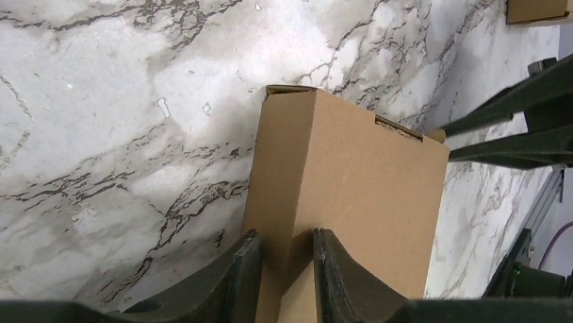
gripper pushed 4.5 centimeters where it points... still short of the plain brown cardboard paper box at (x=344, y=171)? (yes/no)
no
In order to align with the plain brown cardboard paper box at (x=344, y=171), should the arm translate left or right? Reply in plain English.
Aligning the TCP with the plain brown cardboard paper box at (x=344, y=171) requires a shift to the right.
